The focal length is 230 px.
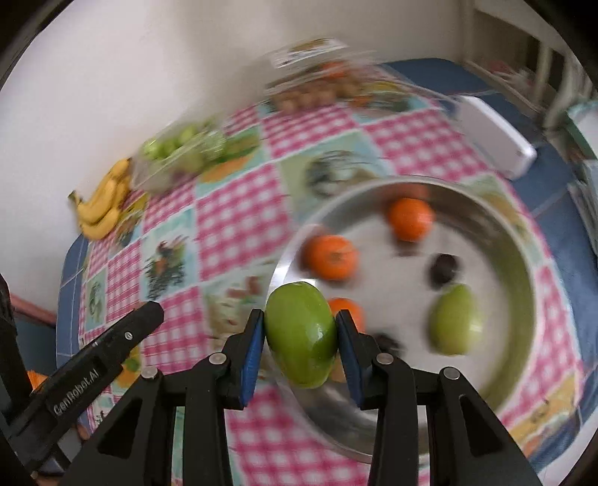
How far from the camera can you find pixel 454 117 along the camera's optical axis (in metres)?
0.218

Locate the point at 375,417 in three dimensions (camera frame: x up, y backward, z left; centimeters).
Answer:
(-12.9, -14.4, -6.2)

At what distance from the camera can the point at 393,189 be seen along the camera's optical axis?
184 millimetres

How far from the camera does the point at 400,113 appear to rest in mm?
245

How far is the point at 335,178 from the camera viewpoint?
238mm

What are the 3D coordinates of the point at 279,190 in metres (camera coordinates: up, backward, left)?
(0.076, -0.255, 0.021)

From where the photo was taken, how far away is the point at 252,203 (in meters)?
0.261

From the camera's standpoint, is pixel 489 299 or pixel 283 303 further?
pixel 489 299

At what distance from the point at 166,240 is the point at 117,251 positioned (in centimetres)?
15.5

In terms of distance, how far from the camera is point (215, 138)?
281mm

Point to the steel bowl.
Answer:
(523,299)

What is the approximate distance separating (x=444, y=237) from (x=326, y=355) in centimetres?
15.7

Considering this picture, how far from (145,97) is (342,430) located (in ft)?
1.828

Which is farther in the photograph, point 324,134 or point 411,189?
point 324,134

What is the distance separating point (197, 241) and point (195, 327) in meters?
0.107

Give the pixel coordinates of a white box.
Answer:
(493,138)

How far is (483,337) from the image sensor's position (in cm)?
13.8

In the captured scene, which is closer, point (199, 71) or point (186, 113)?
point (199, 71)

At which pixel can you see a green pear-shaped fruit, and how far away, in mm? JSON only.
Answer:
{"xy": [301, 332], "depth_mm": 102}

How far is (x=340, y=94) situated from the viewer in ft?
0.935
